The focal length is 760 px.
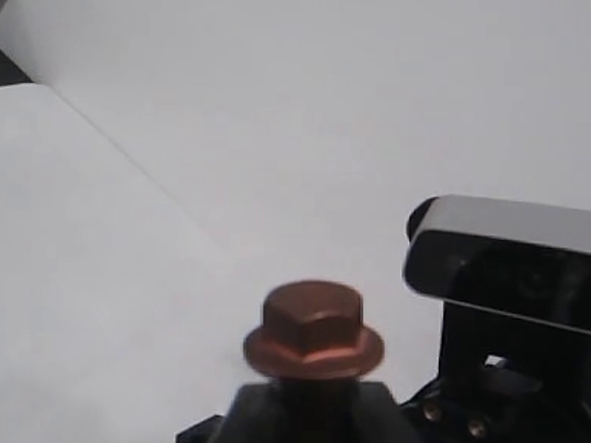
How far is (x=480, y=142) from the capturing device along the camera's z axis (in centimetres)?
65.4

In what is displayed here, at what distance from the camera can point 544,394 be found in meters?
0.211

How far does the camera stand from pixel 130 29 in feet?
2.441

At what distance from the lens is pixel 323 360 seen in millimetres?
102

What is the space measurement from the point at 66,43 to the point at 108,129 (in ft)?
0.309

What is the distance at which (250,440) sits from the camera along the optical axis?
95 millimetres

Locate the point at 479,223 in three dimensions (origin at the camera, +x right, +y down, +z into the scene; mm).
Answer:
(52, 1, 213)

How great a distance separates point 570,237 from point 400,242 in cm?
50.7

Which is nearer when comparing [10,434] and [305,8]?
[10,434]

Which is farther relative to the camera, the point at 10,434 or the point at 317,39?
the point at 317,39

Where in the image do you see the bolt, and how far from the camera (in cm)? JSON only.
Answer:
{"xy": [313, 336], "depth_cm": 10.2}

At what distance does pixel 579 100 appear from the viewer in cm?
62.0

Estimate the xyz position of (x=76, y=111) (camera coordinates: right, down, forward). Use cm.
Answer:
(-22.8, -11.5, 79.7)

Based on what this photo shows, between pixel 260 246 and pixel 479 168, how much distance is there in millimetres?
228

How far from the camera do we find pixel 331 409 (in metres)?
0.102

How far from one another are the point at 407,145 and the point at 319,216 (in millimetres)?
110

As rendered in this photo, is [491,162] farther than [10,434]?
Yes

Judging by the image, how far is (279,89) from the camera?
70.7 centimetres
